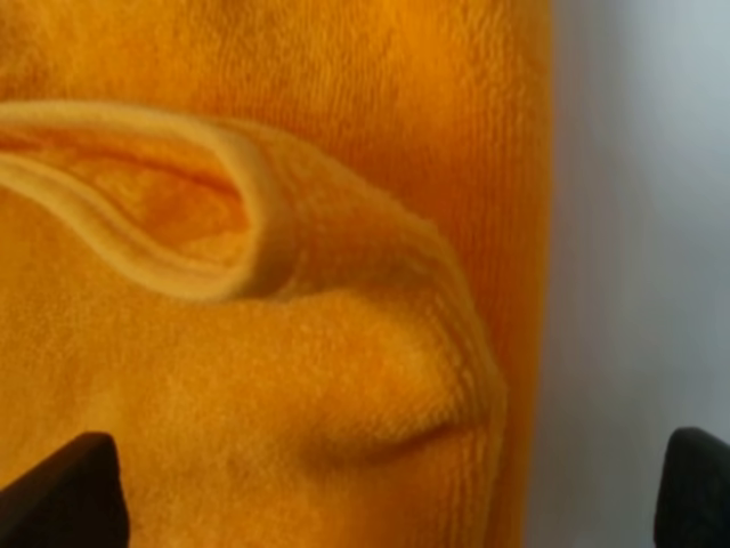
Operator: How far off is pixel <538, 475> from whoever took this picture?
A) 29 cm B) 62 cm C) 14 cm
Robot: C
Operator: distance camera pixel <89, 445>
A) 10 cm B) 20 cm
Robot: A
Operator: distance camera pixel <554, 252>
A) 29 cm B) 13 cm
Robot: B
